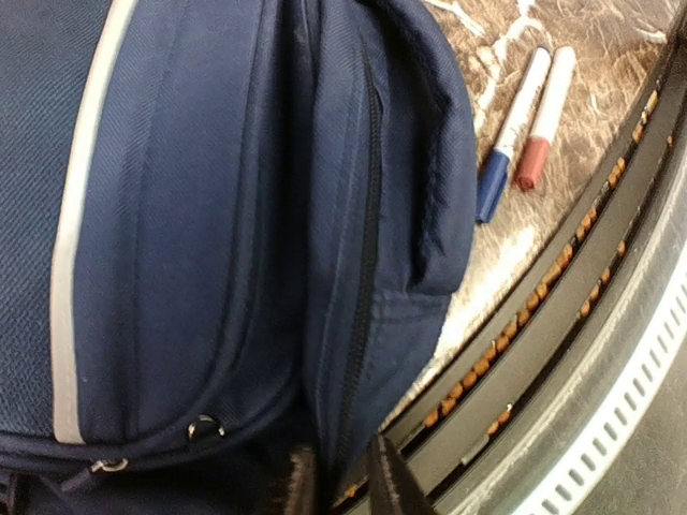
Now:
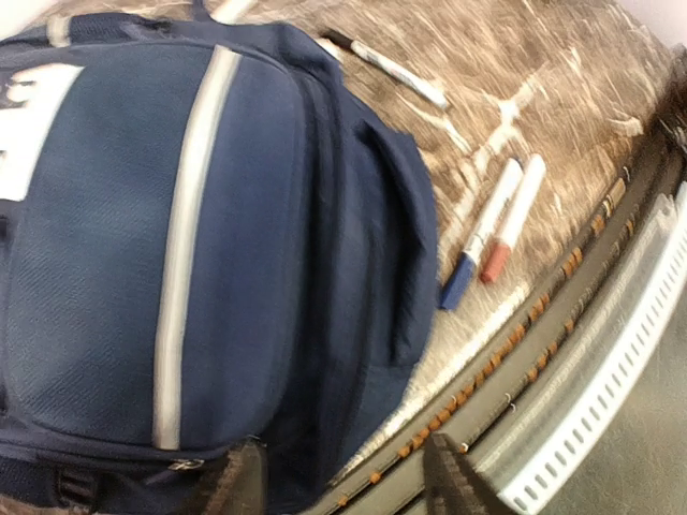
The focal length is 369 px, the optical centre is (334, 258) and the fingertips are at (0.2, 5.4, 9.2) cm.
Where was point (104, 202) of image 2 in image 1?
out of view
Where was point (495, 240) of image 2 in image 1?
[529, 138]
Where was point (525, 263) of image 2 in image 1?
[567, 170]
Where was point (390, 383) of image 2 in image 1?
[417, 321]
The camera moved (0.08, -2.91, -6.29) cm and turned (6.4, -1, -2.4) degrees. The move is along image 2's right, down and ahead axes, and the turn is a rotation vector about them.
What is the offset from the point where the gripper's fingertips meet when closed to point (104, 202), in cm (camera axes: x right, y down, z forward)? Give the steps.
Same point in image 1: out of view, so can't triangulate
Depth by eye ≈ 15.7 cm
Right of the camera ≈ -11.4 cm
Down from the camera ≈ -2.8 cm
Offset = (right, down, depth) − fingertips = (-11.4, -2.8, 15.7) − (0.2, 5.4, 9.2) = (-11.6, -8.2, 6.5) cm
Between the fingers? no
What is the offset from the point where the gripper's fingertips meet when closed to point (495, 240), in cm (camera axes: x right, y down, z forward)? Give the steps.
Same point in image 1: (529, 138)
Lens distortion: too large to triangulate
Depth by eye ≈ 24.8 cm
Right of the camera ≈ 11.6 cm
Down from the camera ≈ -1.3 cm
Offset = (right, down, depth) − fingertips = (11.6, -1.3, 24.8) − (0.2, 5.4, 9.2) = (11.4, -6.7, 15.6) cm
Between the fingers? no
